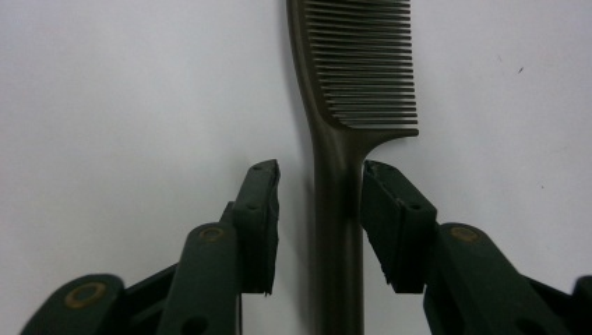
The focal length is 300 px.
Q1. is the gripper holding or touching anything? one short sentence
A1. The right finger looks to be up against the comb's handle, but the left one is clear of it.

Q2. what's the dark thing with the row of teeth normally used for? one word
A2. Grooming

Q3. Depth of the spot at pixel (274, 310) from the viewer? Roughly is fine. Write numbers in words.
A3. one hundred twenty-nine millimetres

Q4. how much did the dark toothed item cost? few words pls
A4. Can't tell from the photo

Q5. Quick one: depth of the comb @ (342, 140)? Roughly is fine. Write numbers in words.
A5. ninety-nine millimetres

